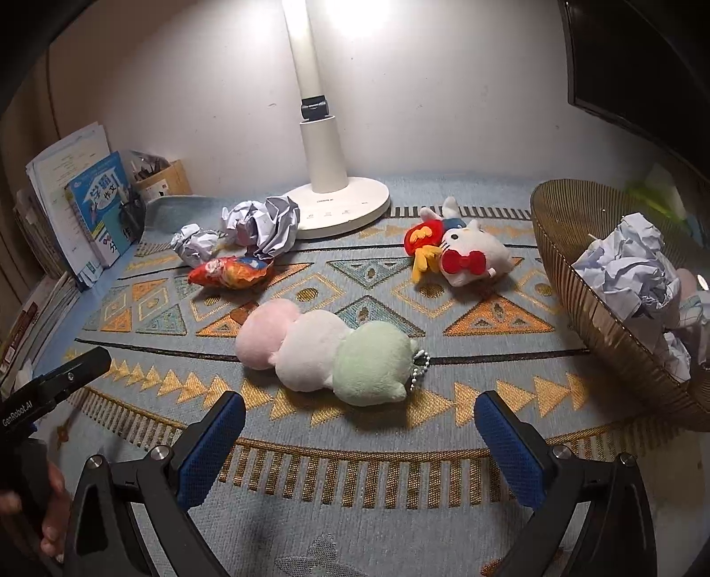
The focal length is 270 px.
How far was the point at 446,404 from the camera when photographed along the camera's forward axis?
0.140 m

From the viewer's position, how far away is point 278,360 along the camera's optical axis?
15.0 cm

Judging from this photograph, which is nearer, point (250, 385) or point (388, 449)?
point (388, 449)

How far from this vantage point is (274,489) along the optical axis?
117mm

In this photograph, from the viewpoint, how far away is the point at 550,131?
26.2 cm

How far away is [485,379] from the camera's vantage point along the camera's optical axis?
0.147 meters

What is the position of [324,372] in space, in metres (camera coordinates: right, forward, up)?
(-0.018, 0.142, -0.030)

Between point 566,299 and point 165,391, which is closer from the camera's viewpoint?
point 566,299

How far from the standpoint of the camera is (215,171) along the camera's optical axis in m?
0.379

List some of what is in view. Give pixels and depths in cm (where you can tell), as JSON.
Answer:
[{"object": "white desk lamp", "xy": [324, 178], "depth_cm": 31.5}, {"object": "gold wire basket", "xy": [587, 292]}, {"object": "orange snack bag", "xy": [231, 272], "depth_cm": 20.8}]

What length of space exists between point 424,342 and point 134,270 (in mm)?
435

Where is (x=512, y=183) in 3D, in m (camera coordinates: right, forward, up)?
(0.233, 0.332, 0.199)

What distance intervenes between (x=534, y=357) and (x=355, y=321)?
0.125m

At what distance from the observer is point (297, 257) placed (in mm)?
259

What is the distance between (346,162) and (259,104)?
16.7 cm

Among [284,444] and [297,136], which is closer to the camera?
[284,444]

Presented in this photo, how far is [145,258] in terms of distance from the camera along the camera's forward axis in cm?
34.6

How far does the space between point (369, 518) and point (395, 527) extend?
13 mm
